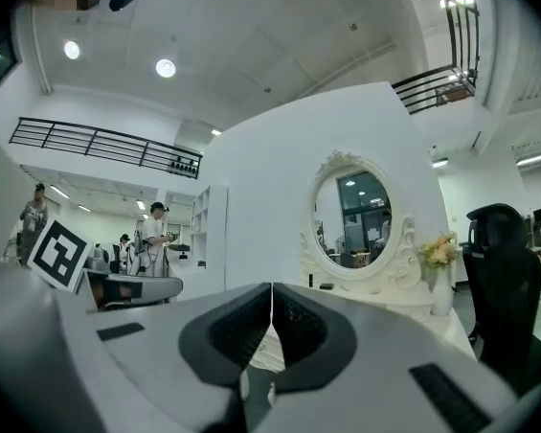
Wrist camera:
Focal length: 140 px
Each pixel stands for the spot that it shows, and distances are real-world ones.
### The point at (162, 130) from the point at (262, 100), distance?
352.0 cm

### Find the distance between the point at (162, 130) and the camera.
348.1 cm

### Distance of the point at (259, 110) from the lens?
460.7 cm

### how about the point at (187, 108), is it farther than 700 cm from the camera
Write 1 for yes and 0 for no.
0

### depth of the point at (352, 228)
72.6 cm

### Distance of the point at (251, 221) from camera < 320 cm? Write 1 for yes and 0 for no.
1

